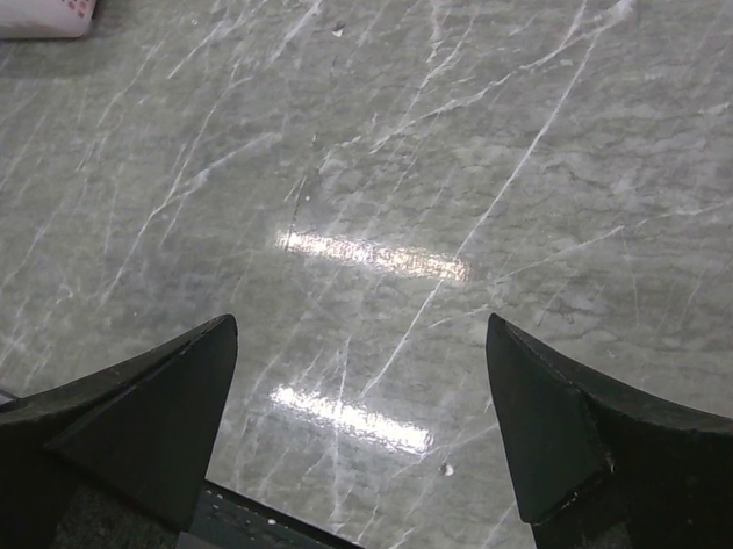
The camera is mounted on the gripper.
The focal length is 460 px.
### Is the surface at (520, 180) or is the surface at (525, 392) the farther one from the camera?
The surface at (520, 180)

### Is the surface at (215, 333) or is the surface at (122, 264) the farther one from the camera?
The surface at (122, 264)

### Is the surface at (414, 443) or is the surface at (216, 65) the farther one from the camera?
The surface at (216, 65)

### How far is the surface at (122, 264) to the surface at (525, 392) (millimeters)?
About 458 mm

